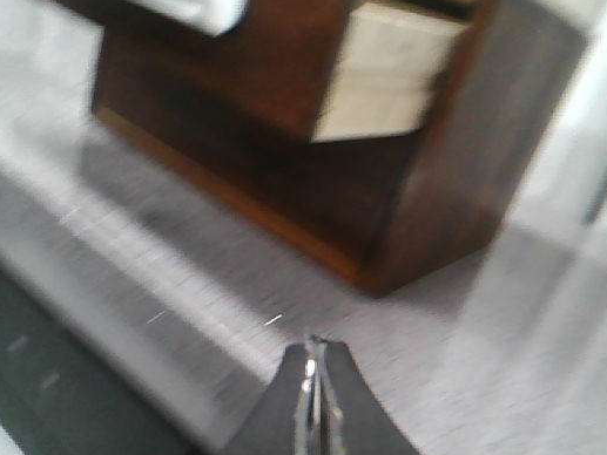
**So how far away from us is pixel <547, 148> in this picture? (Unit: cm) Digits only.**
79.5

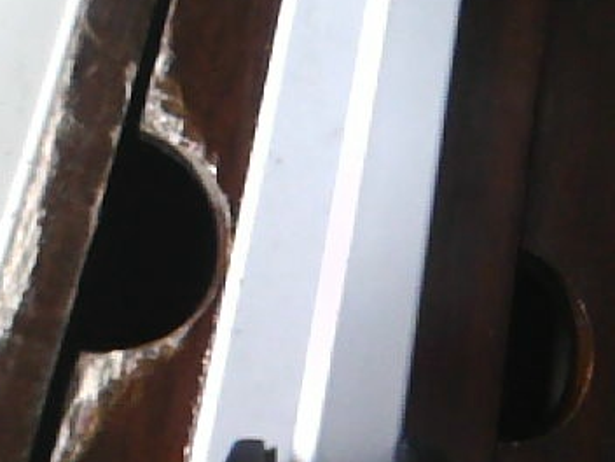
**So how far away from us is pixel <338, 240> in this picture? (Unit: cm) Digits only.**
10.9

